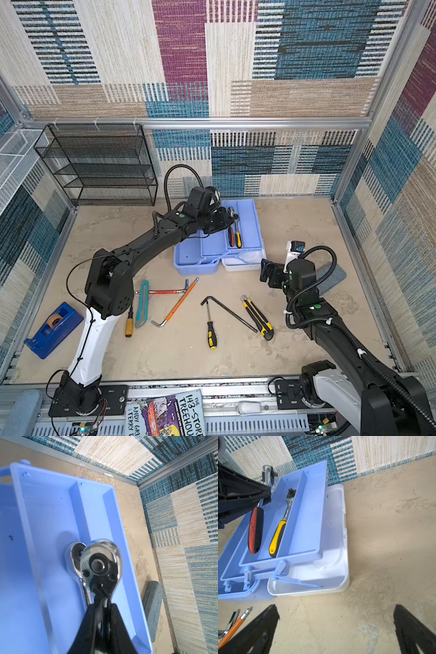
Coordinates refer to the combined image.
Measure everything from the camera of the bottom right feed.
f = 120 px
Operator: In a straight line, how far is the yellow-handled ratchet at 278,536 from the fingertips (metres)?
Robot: 0.140 m in a straight line.
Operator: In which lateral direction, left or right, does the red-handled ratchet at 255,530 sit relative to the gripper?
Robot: Easy: left.
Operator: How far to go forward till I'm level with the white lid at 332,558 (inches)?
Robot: I'd say 6.5 in.
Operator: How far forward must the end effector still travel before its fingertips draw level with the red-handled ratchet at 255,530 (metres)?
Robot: 0.104 m in the pointing direction.
